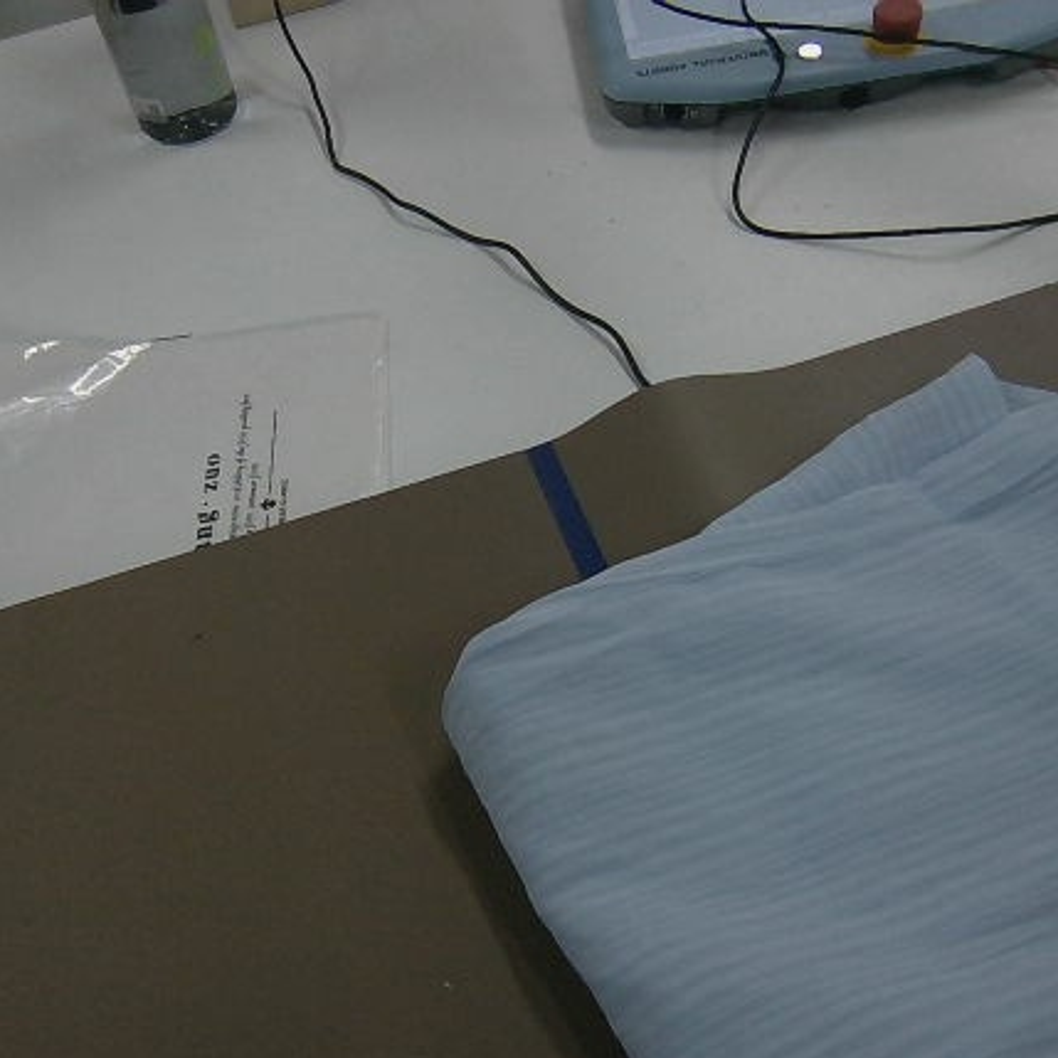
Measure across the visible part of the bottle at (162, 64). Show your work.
Real size ≈ 6.5 cm
Edges: (121, 78), (217, 46)
Size in pixels = √((217 - 121)² + (78 - 46)²) = 101 px
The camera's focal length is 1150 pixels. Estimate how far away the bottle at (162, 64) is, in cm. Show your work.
Depth = focal length × real size / size in pixels = 1150 × 6.5 / 101 = 74.0 cm
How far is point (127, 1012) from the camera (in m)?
0.32
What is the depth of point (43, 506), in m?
0.57
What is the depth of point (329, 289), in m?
0.66
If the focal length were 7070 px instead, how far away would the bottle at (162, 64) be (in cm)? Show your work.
Depth = focal length × real size / size in pixels = 7070 × 6.5 / 101 = 455.0 cm
